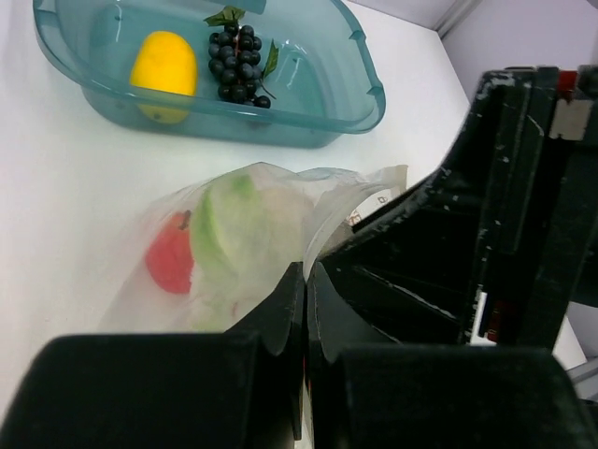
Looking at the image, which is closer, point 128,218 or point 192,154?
point 128,218

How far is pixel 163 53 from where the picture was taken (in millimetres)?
365

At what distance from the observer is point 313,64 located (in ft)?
1.801

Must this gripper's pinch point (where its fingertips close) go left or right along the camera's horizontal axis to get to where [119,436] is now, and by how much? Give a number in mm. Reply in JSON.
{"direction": "left", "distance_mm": 16}

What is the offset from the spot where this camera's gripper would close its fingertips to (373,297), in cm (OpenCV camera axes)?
(2.8, 1.1, 0.4)

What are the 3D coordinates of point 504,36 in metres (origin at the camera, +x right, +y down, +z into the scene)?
(0.392, -0.370, 0.706)

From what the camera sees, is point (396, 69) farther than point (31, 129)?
Yes

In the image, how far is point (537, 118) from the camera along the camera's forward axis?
9.0cm

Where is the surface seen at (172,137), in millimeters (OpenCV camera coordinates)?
(-143, -95, 395)

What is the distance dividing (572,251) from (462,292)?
0.124 feet

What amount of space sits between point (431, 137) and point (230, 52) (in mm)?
360

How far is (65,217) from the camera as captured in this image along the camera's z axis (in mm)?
315

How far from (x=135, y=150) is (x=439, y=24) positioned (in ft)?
2.451

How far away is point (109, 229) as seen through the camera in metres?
0.327

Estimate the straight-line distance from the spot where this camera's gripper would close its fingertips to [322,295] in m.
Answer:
0.043

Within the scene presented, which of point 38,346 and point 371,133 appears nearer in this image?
point 38,346

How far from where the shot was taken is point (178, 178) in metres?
0.379

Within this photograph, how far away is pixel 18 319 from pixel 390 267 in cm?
28.5

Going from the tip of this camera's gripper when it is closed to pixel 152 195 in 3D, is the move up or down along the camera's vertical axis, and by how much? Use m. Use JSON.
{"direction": "up", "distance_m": 0.048}

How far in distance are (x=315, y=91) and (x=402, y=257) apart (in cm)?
44.7

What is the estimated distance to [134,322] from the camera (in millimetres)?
298

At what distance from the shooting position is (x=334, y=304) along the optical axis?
9.9 cm

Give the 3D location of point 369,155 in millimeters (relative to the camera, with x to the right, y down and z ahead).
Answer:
(95, -100, 528)

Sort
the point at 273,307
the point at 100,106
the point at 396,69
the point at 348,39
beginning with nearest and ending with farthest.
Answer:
the point at 273,307, the point at 100,106, the point at 348,39, the point at 396,69

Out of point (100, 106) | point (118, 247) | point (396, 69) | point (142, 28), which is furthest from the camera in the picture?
point (396, 69)

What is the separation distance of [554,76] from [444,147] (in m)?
0.577

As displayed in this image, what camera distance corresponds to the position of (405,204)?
12.7 cm
